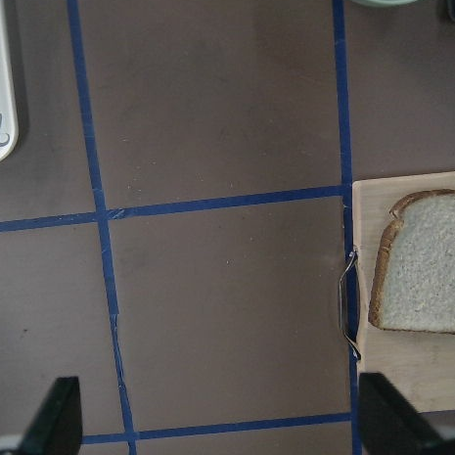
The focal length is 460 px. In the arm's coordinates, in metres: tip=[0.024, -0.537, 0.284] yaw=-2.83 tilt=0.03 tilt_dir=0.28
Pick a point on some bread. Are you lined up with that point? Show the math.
Bread: pixel (432, 274)
Going straight down, the gripper lands at: (203, 247)
Gap right in the image ≈ 0.210 m
Gap up in the image ≈ -0.024 m
Image right, in the arm's axes = (cos(yaw), sin(yaw)) = (cos(-2.83), sin(-2.83)) = (-0.952, -0.307)
Image up, in the arm's axes = (-sin(yaw), cos(yaw)) = (0.307, -0.952)
Move = gap right × image right + gap up × image up = 0.210 × (-0.952, -0.307) + (-0.024) × (0.307, -0.952) = (-0.207, -0.042) m
Goal = tip + move = (0.024, -0.537) + (-0.207, -0.042) = (-0.183, -0.579) m
Length of the move = √((-0.207)² + (-0.042)²) = 0.211 m
Lined up (within 0.02 m)? 0.211 ≥ 0.02, so no
